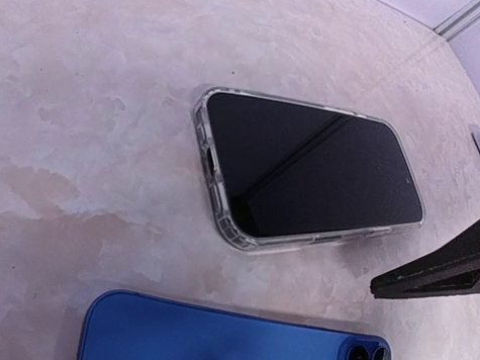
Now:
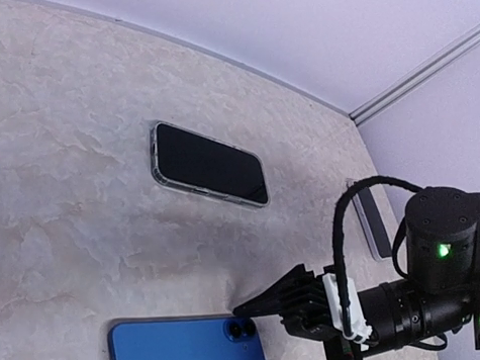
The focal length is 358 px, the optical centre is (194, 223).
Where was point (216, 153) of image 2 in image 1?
[333, 135]
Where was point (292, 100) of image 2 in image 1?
[385, 16]
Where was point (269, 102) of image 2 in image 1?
[363, 22]
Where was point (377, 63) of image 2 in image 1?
out of view
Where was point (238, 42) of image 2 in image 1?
out of view
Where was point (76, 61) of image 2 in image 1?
out of view
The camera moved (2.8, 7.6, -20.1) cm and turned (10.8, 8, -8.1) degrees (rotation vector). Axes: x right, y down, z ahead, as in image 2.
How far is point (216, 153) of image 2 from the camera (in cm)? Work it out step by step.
In image 1: (333, 135)
Lens distortion: too large to triangulate
Estimated depth ≈ 39.5 cm
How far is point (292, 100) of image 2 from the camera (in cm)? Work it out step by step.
In image 1: (385, 16)
Lens distortion: too large to triangulate
Estimated depth ≈ 60.6 cm
